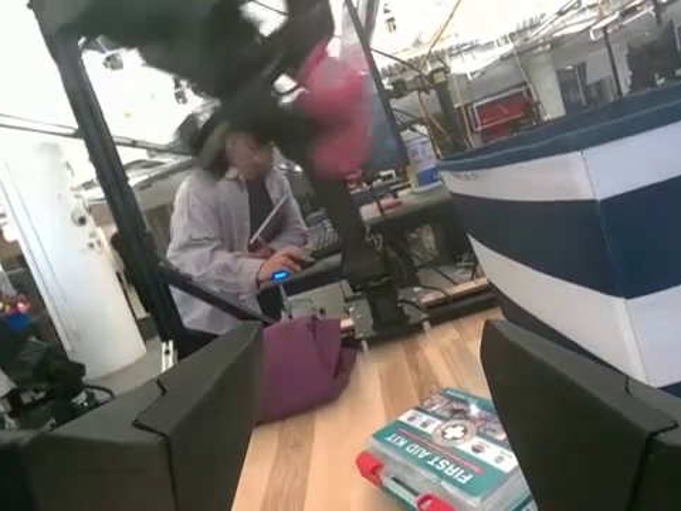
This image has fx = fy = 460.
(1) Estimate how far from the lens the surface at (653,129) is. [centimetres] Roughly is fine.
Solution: 25 centimeters
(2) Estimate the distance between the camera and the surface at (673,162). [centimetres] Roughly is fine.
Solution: 26 centimeters
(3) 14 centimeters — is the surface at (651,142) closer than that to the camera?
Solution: no
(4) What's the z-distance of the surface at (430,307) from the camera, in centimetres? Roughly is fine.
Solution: 84 centimeters
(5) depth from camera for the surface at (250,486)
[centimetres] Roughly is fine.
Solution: 48 centimeters
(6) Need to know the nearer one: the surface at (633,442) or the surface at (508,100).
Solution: the surface at (633,442)
